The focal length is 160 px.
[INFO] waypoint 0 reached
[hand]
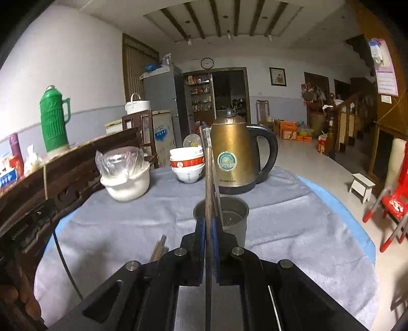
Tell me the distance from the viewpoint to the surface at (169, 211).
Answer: around 1.3 feet
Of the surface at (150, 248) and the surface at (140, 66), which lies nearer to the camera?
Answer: the surface at (150, 248)
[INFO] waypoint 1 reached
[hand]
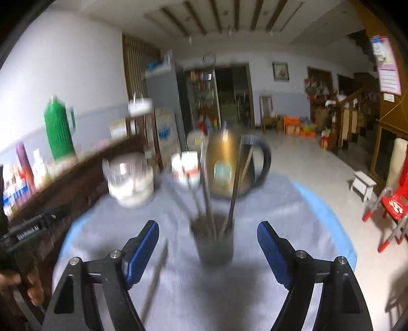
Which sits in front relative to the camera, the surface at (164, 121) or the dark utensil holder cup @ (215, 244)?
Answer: the dark utensil holder cup @ (215, 244)
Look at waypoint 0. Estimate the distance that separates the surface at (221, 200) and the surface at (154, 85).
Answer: around 9.8 feet
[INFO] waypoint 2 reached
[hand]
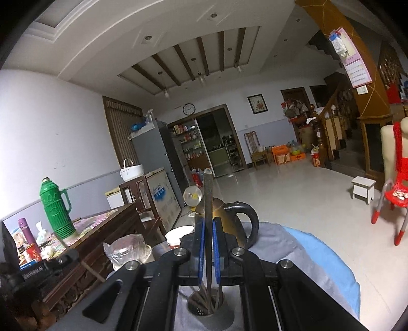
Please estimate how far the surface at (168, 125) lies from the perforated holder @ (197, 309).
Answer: around 15.8 feet
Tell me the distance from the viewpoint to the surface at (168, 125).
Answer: around 14.7 feet
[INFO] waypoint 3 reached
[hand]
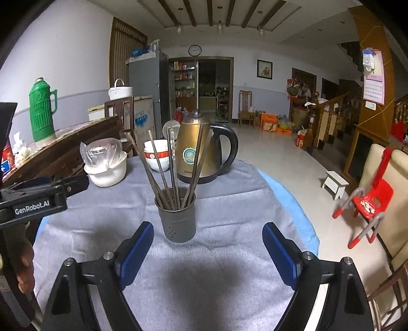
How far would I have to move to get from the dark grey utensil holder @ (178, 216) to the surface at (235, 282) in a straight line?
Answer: around 0.5 feet
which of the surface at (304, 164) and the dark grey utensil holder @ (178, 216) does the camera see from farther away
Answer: the surface at (304, 164)
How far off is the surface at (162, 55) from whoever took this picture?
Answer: around 7.2 feet
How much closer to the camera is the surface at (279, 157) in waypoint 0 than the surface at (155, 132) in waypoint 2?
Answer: 1.2 feet
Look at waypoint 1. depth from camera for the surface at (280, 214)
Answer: around 1.3 feet
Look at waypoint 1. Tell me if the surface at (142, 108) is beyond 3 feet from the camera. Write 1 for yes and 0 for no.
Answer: 1
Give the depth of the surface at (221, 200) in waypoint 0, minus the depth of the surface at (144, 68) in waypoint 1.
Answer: -7.1 feet
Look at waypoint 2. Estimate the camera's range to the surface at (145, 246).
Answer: around 1.8 feet
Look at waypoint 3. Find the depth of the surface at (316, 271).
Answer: around 0.2 feet
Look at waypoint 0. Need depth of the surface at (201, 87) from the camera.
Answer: around 13.4 feet
